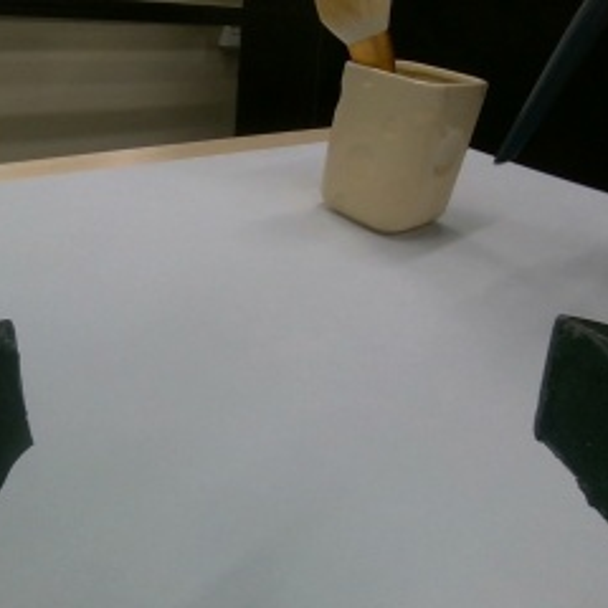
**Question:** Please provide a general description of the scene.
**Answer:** A cream-coloured container with a brush-like or spatula-like utensil standing in it rests on a pale tabletop. Dark gripper jaws appear at the left and right edges of the view, and another dark, slender object is visible at the upper right. The background is mostly dark, with a beige area at the upper left.

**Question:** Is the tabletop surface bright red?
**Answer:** No, it is pale grey or white.

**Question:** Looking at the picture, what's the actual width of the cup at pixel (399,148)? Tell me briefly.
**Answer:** I'd put it at 9.7 centimetres.

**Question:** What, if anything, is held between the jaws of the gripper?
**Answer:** Nothing; the jaws are empty.

